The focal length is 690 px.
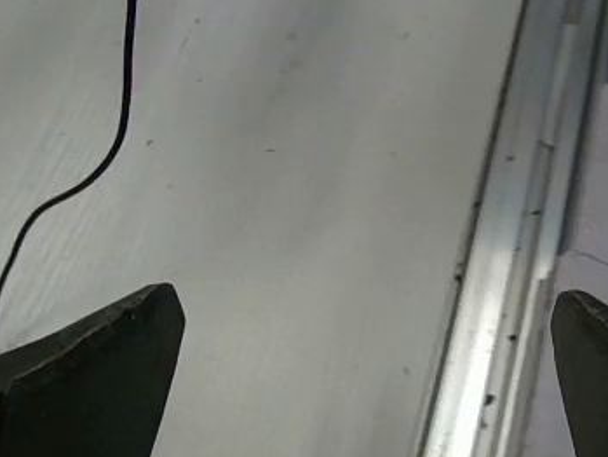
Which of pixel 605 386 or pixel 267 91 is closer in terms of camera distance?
pixel 605 386

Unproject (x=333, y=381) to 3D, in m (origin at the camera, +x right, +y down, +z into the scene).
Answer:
(0.013, 0.063, 0.282)

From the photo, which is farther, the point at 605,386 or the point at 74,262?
the point at 74,262

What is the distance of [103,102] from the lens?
1.113 ft

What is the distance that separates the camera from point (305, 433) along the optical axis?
276mm

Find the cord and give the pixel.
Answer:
(131, 13)

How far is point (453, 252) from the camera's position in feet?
0.976

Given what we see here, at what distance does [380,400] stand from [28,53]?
0.786ft

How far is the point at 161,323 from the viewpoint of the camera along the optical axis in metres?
0.145

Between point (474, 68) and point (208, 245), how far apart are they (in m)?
0.154

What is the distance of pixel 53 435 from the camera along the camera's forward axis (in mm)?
102

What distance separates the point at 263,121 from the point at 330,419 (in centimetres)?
14.1

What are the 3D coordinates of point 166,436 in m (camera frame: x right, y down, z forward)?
(-0.054, 0.083, 0.281)

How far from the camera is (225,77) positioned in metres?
0.339

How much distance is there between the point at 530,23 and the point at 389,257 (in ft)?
0.481

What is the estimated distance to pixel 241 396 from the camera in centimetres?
28.4

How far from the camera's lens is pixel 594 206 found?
0.297 metres

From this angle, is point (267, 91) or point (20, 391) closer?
point (20, 391)
